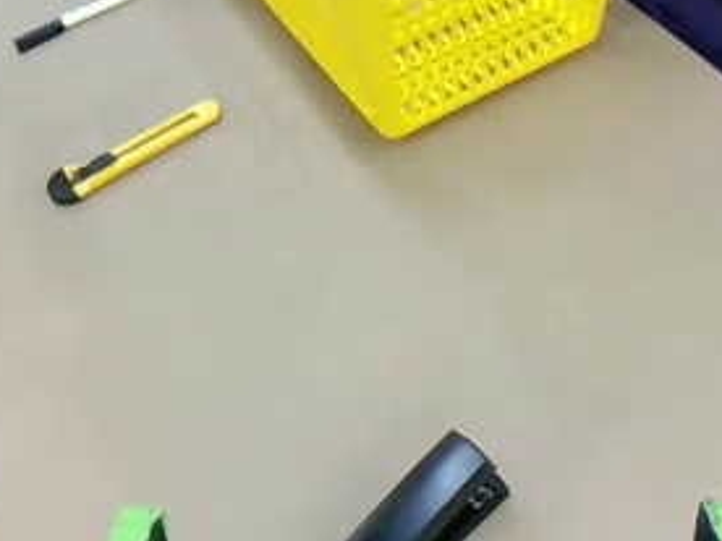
Input: Is point (100, 173) further away from the camera than point (153, 16)?
Output: no
Input: Point (171, 479) and point (142, 108): how much farther off is the second one?
Output: 8.0 inches
Input: Distance between point (171, 479) and point (323, 58) please
Output: 12.7 inches
Input: I'd like to know which is nearer the camera: point (215, 105) or point (82, 492).
Output: point (82, 492)
Input: Please report the distance between the lens and point (323, 58).
Output: 26.8 inches
Input: If I drew a straight line from point (215, 105) to point (142, 108), how long would it be?
Output: 2.8 inches
